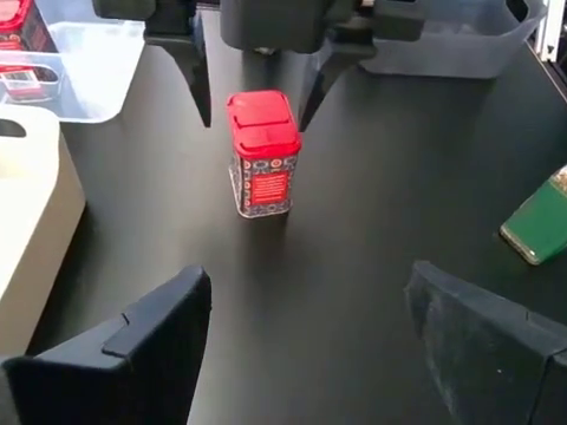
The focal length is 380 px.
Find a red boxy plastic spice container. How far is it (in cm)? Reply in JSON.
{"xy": [260, 113], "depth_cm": 27.8}
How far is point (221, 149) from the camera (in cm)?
38.2
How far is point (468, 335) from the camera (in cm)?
7.7
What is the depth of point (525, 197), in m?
0.369
